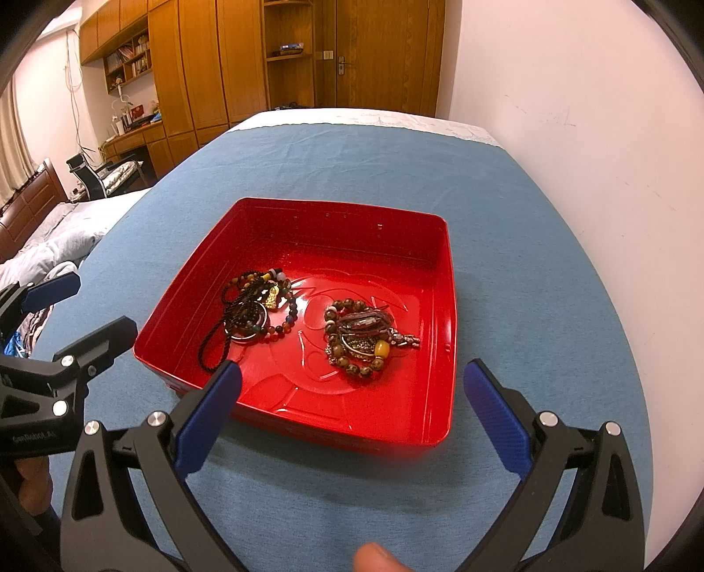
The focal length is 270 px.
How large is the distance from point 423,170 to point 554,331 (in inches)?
15.87

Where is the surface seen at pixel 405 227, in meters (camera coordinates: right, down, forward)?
(0.059, -0.068, 0.293)

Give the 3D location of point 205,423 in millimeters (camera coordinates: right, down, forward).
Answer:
(-48, 43, 69)

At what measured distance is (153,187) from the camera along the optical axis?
1.688 feet

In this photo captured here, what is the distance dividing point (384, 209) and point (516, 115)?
835 mm

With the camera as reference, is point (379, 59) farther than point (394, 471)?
Yes

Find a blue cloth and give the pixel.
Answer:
[506,211]

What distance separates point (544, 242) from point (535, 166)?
1.399ft

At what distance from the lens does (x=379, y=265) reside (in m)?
0.321

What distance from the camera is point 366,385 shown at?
227mm

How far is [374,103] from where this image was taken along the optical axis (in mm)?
2055

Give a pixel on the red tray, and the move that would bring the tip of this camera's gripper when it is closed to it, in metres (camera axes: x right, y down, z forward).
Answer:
(335,211), offset (-0.022, -0.124, 0.170)

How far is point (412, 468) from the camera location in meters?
0.175

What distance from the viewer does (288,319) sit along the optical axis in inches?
10.48

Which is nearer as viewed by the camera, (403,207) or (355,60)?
(403,207)

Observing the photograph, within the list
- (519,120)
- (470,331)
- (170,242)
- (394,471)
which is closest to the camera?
(394,471)

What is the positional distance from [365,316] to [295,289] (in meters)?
0.099

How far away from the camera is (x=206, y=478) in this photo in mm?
158

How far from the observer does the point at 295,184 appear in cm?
45.7
